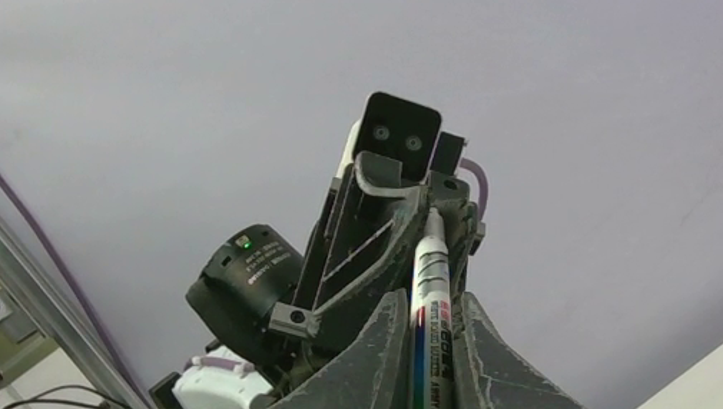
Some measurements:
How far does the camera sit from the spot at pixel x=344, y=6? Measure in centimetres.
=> About 77.0 cm.
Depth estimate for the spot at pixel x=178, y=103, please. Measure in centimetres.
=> The spot at pixel x=178, y=103 sits about 78.6 cm away.
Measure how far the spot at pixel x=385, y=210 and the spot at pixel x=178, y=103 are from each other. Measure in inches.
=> roughly 23.2 in
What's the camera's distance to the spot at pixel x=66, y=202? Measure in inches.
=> It's about 31.5 in away.
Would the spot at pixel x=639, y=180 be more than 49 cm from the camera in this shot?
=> Yep
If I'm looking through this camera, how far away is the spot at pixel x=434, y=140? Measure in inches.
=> 12.9 in or so.
